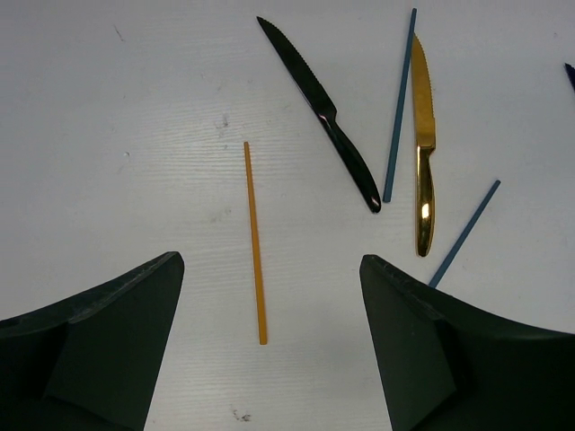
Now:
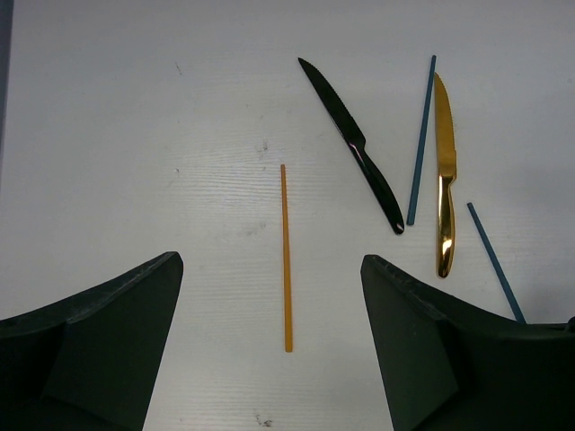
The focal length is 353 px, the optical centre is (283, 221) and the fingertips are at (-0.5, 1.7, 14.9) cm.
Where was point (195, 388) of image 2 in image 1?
[166, 388]
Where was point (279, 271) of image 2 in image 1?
[249, 260]
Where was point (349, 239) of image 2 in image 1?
[323, 221]
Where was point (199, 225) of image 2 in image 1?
[158, 214]
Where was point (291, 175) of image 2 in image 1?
[256, 153]
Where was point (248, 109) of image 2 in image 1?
[203, 80]
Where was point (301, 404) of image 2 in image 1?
[279, 396]
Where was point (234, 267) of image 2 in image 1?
[200, 258]
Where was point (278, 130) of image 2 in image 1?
[238, 103]
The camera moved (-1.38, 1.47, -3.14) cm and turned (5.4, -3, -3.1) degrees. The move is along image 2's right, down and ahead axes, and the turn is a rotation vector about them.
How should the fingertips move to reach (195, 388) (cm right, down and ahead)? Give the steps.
Same point in image 1: (166, 388)
Lens distortion: small
Without the rotation = (166, 388) rotated by (-5.4, 3, 3.1) degrees = (171, 421)
Shift in y = 421 - 388 = 33 px
Pixels from centre = 421 - 221 = 200 px
Depth = (focal length * move down - pixels from centre * move ahead) / shift = (353 * 1.47 - 200 * (-3.14)) / 33 = (518.91 - (-628)) / 33 = 1146.91 / 33 = 34.8 cm
Right of the camera ≈ -8.8 cm
Down from the camera ≈ 16.7 cm
From the fingertips = (right, down, depth) - fingertips = (-8.8, 16.7, 34.8) - (-0.5, 1.7, 14.9) = (-8.3, 15.0, 19.9) cm
Between the fingers? no
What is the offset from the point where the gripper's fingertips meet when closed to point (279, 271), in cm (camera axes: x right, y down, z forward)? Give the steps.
Same point in image 1: (249, 260)
Lens distortion: small
Without the rotation = (249, 260) rotated by (-5.4, 3, 3.1) degrees = (264, 292)
Shift in y = 292 - 271 = 21 px
Pixels from centre = 292 - 221 = 71 px
Depth = (focal length * move down - pixels from centre * move ahead) / shift = (353 * 1.47 - 71 * (-3.14)) / 21 = (518.91 - (-222.94)) / 21 = 741.85 / 21 = 35.3 cm
Right of the camera = (x - centre x) * depth / focal length = (279 - 283) * 35.3 / 353 = -0.4 cm
Down from the camera = (y - centre y) * depth / focal length = (271 - 221) * 35.3 / 353 = 5.0 cm
From the fingertips = (right, down, depth) - fingertips = (-0.4, 5.0, 35.3) - (-0.5, 1.7, 14.9) = (0.1, 3.3, 20.4) cm
Between the fingers? no
